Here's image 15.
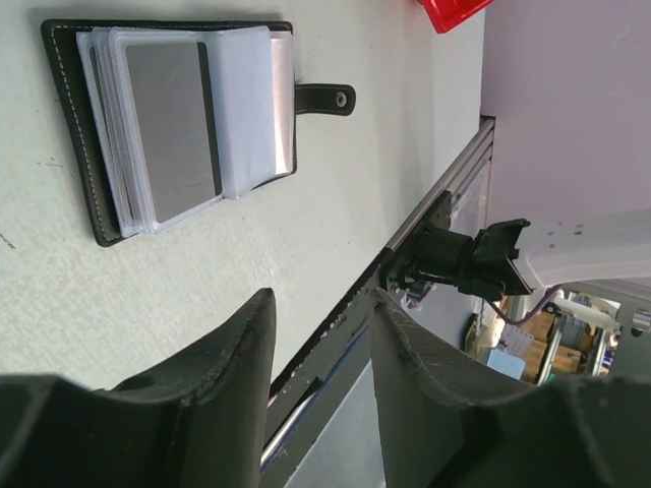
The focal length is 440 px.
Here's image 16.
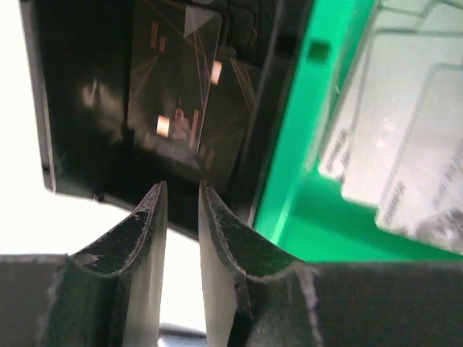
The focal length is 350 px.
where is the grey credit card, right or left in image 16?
right
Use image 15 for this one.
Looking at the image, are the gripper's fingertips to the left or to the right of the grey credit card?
right
